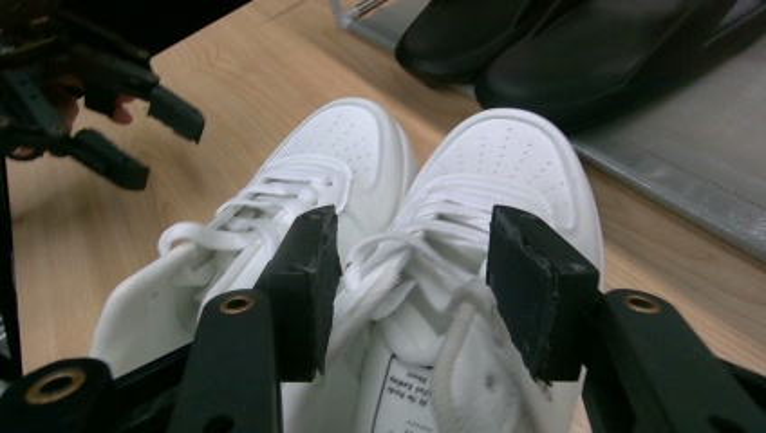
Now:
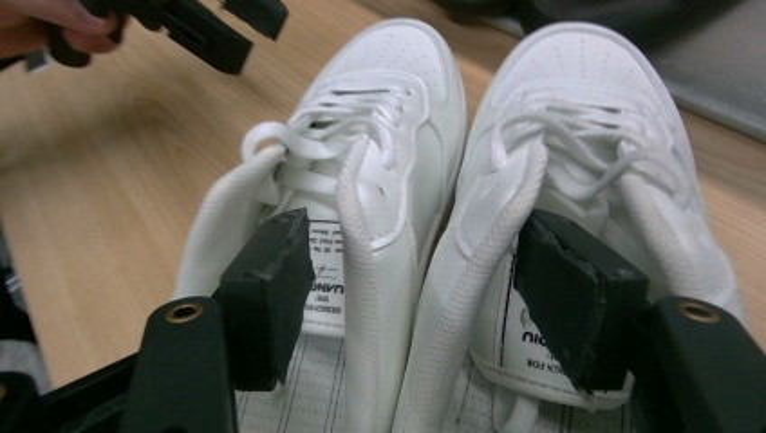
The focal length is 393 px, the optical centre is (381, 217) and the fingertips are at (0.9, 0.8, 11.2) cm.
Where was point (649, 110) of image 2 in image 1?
[545, 212]
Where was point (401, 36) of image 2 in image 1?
[348, 117]
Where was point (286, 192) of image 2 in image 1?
[216, 271]
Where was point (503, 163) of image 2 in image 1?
[354, 284]
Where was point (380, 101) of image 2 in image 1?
[293, 198]
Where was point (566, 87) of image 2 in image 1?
[471, 185]
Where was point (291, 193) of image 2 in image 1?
[220, 273]
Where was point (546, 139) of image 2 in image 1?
[411, 256]
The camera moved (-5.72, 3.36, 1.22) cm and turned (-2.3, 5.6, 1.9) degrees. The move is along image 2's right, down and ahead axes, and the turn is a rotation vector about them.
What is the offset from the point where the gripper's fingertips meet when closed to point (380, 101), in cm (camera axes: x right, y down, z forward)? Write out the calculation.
In image 1: (293, 198)
Lens distortion: small
With the camera's turn undone = (293, 198) rotated by (2.3, -5.6, -1.9) degrees = (250, 185)
Shift in x = 250 - 380 = -130 px
Pixels from centre = 250 - 381 = -131 px
Depth = (focal length * move right - pixels from centre * move ahead) / shift = (393 * (-5.72) - (-131) * 1.22) / (-130) = (-2247.96 - (-159.82)) / (-130) = -2088.14 / (-130) = 16.1 cm
Right of the camera = (x - centre x) * depth / focal length = (380 - 381) * 16.1 / 393 = 0.0 cm
Down from the camera = (y - centre y) * depth / focal length = (101 - 217) * 16.1 / 393 = -4.8 cm
From the fingertips = (right, down, depth) - fingertips = (0.0, -4.8, 16.1) - (0.9, 0.8, 11.2) = (-0.9, -5.6, 4.9) cm
If I closed now, would that point be between the fingertips? no
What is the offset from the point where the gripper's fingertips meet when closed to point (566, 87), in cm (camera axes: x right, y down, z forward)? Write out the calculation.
In image 1: (471, 185)
Lens distortion: small
With the camera's turn undone = (471, 185) rotated by (2.3, -5.6, -1.9) degrees = (430, 167)
Shift in x = 430 - 566 = -136 px
Pixels from centre = 430 - 381 = 49 px
Depth = (focal length * move right - pixels from centre * move ahead) / shift = (393 * (-5.72) - 49 * 1.22) / (-136) = (-2247.96 - 59.78) / (-136) = -2307.74 / (-136) = 17.0 cm
Right of the camera = (x - centre x) * depth / focal length = (566 - 381) * 17.0 / 393 = 8.0 cm
Down from the camera = (y - centre y) * depth / focal length = (87 - 217) * 17.0 / 393 = -5.6 cm
From the fingertips = (right, down, depth) - fingertips = (8.0, -5.6, 17.0) - (0.9, 0.8, 11.2) = (7.1, -6.4, 5.8) cm
If I closed now, would that point be between the fingertips? no
